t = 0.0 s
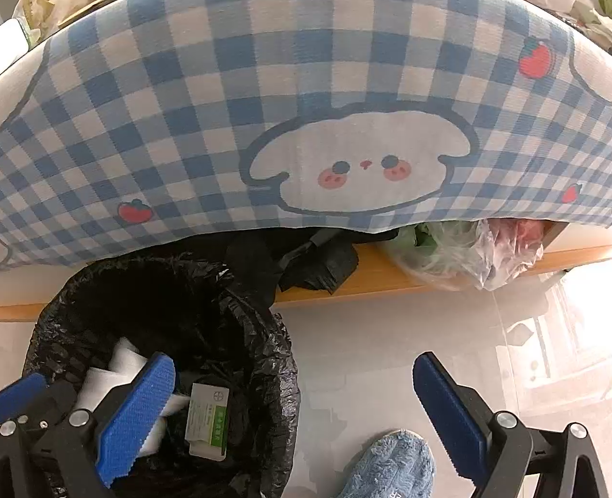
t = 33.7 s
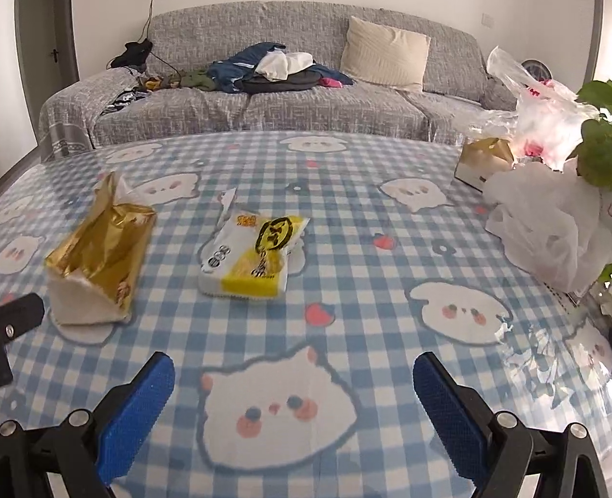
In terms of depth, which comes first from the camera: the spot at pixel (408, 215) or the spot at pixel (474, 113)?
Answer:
spot at pixel (408, 215)
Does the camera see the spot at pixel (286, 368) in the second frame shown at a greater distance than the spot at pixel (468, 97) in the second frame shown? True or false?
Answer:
False
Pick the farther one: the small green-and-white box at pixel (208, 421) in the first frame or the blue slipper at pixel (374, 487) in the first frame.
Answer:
small green-and-white box
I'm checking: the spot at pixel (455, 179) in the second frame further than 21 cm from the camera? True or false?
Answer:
True
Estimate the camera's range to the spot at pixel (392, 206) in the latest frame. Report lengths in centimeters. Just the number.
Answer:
35.4
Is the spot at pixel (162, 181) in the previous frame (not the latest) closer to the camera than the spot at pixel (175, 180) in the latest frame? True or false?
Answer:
True
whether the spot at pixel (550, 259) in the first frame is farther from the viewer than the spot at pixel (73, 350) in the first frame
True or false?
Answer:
True
